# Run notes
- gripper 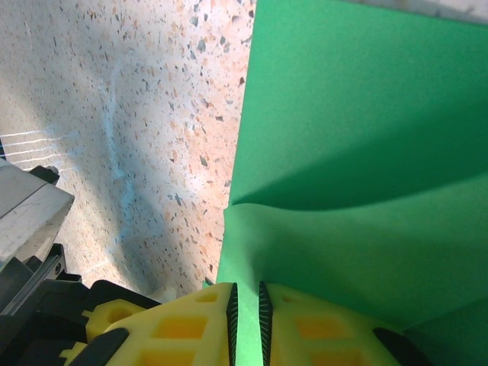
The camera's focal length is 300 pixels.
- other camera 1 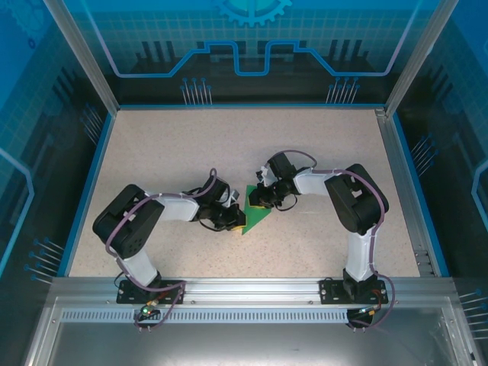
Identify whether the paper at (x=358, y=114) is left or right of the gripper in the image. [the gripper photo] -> right
